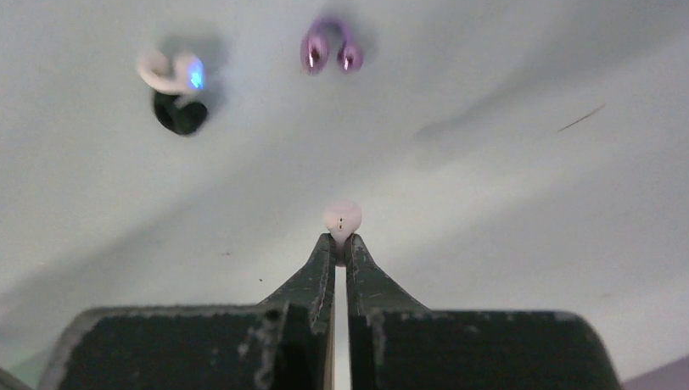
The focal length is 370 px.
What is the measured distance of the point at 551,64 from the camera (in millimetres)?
188

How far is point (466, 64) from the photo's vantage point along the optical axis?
0.184 m

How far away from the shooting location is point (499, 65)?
0.610ft

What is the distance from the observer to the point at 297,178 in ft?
0.655

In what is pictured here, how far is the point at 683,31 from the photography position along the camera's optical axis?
0.188 m

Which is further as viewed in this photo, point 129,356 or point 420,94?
point 420,94

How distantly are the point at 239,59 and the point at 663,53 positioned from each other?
0.716 ft

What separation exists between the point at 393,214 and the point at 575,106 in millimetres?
116

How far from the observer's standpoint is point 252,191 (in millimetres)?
200

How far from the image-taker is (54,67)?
16.6 centimetres

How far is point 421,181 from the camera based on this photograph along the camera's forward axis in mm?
208

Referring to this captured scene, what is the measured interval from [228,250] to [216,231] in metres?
0.014

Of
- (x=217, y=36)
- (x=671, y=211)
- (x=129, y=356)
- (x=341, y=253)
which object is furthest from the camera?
(x=671, y=211)

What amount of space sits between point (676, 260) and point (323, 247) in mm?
273

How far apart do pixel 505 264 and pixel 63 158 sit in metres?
0.262

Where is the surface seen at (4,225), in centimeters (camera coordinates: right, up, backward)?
(-18.4, -1.6, -19.5)

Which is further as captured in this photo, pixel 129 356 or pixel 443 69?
pixel 443 69

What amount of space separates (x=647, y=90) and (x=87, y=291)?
0.341m

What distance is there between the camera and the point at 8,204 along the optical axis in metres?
0.190

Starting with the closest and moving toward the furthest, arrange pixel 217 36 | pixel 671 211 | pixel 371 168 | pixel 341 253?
pixel 341 253
pixel 217 36
pixel 371 168
pixel 671 211

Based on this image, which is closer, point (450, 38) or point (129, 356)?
point (129, 356)

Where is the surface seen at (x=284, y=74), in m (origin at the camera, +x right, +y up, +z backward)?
(-0.029, 0.059, -0.178)

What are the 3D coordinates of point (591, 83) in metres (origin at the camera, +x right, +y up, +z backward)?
(0.132, 0.060, -0.194)
